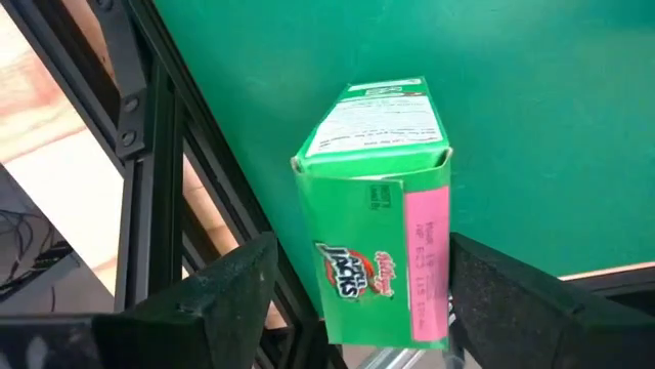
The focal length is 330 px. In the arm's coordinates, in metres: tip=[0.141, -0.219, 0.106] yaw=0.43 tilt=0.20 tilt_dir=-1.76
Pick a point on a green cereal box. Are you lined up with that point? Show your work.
Green cereal box: pixel (381, 209)
Spot straight below the gripper: (361, 245)
Error right in the image ≈ 0.005 m
Error up in the image ≈ 0.023 m
Image right, in the arm's axes = (cos(yaw), sin(yaw)) = (cos(0.43), sin(0.43)) = (0.909, 0.417)
Image up, in the arm's axes = (-sin(yaw), cos(yaw)) = (-0.417, 0.909)
Move = error right × image right + error up × image up = 0.005 × (0.909, 0.417) + 0.023 × (-0.417, 0.909) = (-0.005, 0.023) m
Goal = tip + move = (0.141, -0.219) + (-0.005, 0.023) = (0.136, -0.196) m
Distance to move = √((-0.005)² + 0.023²) = 0.024 m
Lined up (within 0.02 m)? 0.024 ≥ 0.02, so no
